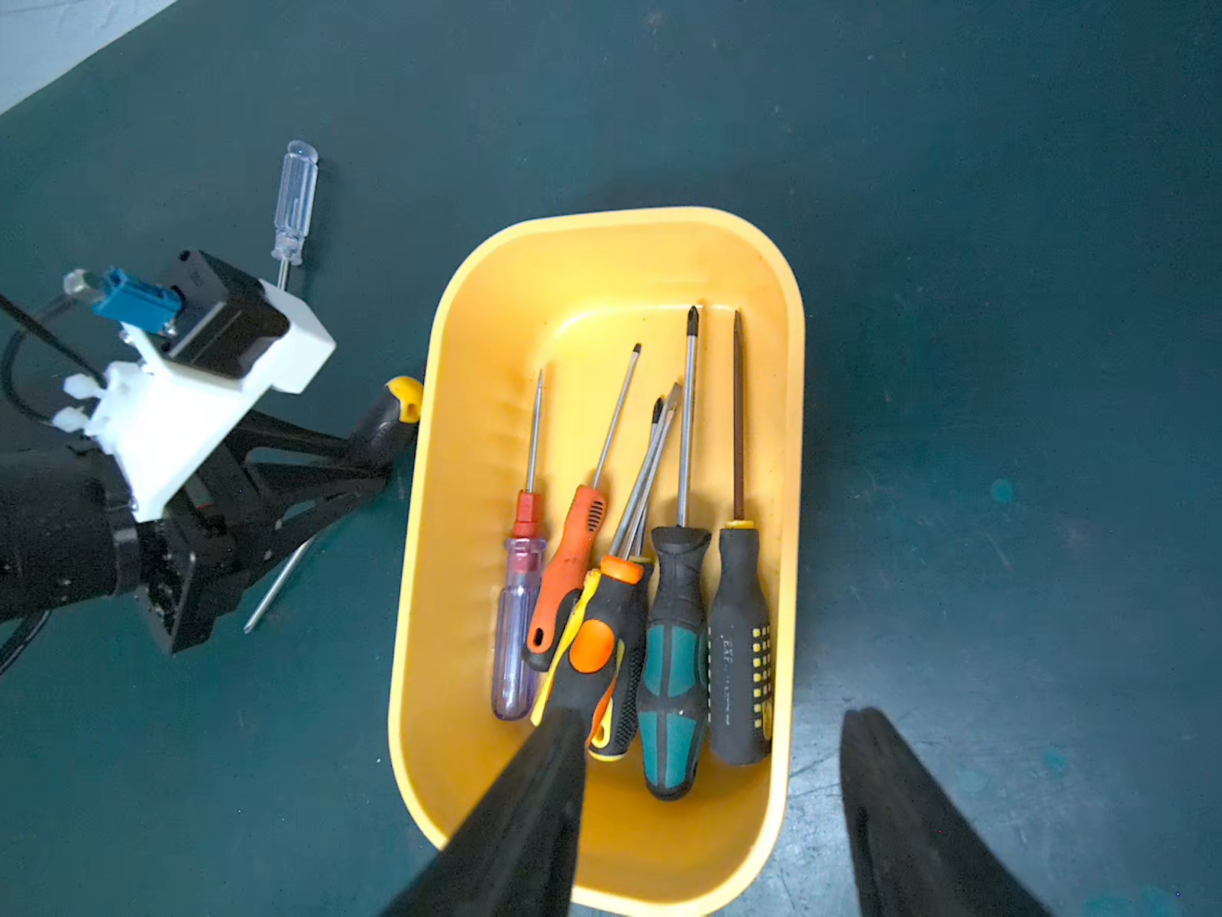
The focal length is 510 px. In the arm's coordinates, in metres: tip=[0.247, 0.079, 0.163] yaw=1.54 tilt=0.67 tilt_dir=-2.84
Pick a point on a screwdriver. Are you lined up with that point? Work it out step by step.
Screwdriver: pixel (739, 628)
Where the gripper would land if lowered straight down: (768, 649)
Error right in the image ≈ -0.017 m
Error up in the image ≈ 0.000 m
Image right, in the arm's axes = (cos(yaw), sin(yaw)) = (cos(1.54), sin(1.54)) = (0.031, 1.000)
Image up, in the arm's axes = (-sin(yaw), cos(yaw)) = (-1.000, 0.031)
Move = error right · image right + error up · image up = -0.017 · (0.031, 1.000) + 0.000 · (-1.000, 0.031) = (-0.001, -0.017) m
New position = tip + move = (0.247, 0.079) + (-0.001, -0.017) = (0.246, 0.062) m
Distance to move = √((-0.001)² + (-0.017)²) = 0.017 m
Lined up (within 0.02 m)? 0.017 < 0.02, so yes
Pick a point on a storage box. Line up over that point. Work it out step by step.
Storage box: pixel (571, 288)
Where the gripper would land if lowered straight down: (768, 649)
Error right in the image ≈ -0.105 m
Error up in the image ≈ 0.158 m
Image right, in the arm's axes = (cos(yaw), sin(yaw)) = (cos(1.54), sin(1.54)) = (0.031, 1.000)
Image up, in the arm's axes = (-sin(yaw), cos(yaw)) = (-1.000, 0.031)
Move = error right · image right + error up · image up = -0.105 · (0.031, 1.000) + 0.158 · (-1.000, 0.031) = (-0.161, -0.100) m
New position = tip + move = (0.247, 0.079) + (-0.161, -0.100) = (0.086, -0.021) m
Distance to move = √((-0.161)² + (-0.100)²) = 0.190 m
Lined up to begin with (within 0.02 m)? 0.190 ≥ 0.02, so no
